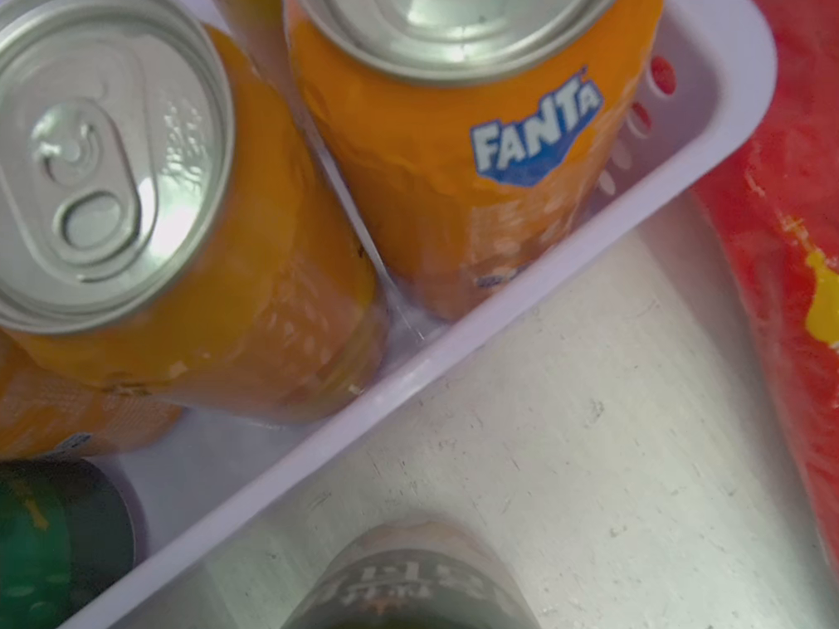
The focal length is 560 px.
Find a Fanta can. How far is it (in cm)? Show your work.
Position in the image: (134, 223)
Edge pixels: (43, 364), (267, 85)
Apparent span = √((267 − 43)² + (364 − 85)²) = 358 px
Actual span ≈ 5.8 cm
Depth = focal length × actual span / apparent span = 560 × 5.8 / 358 = 9.1 cm
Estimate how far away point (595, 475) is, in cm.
18.4
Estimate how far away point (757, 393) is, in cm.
18.0
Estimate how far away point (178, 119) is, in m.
0.084
